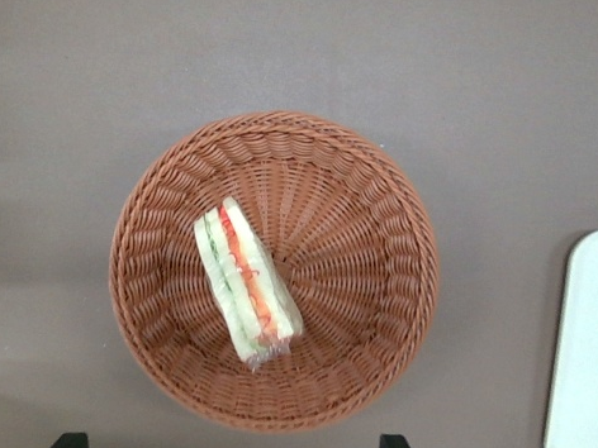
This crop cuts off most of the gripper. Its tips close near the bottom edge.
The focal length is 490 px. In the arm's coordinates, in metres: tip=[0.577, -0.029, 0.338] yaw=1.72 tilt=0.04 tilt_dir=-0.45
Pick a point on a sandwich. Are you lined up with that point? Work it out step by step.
Sandwich: pixel (247, 285)
Where the gripper would land: (263, 293)
Error right in the image ≈ -0.012 m
Error up in the image ≈ 0.005 m
Image right, in the arm's axes = (cos(yaw), sin(yaw)) = (cos(1.72), sin(1.72)) = (-0.149, 0.989)
Image up, in the arm's axes = (-sin(yaw), cos(yaw)) = (-0.989, -0.149)
Move = error right × image right + error up × image up = -0.012 × (-0.149, 0.989) + 0.005 × (-0.989, -0.149) = (-0.003, -0.013) m
Target = tip + move = (0.577, -0.029) + (-0.003, -0.013) = (0.574, -0.042) m
Length of the move = √((-0.003)² + (-0.013)²) = 0.013 m
Lined up (within 0.02 m)? 0.013 < 0.02, so yes
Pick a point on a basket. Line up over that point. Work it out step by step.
Basket: pixel (373, 342)
Where the gripper would land: (263, 293)
Error right in the image ≈ 0.103 m
Error up in the image ≈ -0.067 m
Image right, in the arm's axes = (cos(yaw), sin(yaw)) = (cos(1.72), sin(1.72)) = (-0.149, 0.989)
Image up, in the arm's axes = (-sin(yaw), cos(yaw)) = (-0.989, -0.149)
Move = error right × image right + error up × image up = 0.103 × (-0.149, 0.989) + (-0.067) × (-0.989, -0.149) = (0.051, 0.112) m
Target = tip + move = (0.577, -0.029) + (0.051, 0.112) = (0.628, 0.083) m
Length of the move = √(0.051² + 0.112²) = 0.123 m
Lined up before the move (within 0.02 m)? 0.123 ≥ 0.02, so no
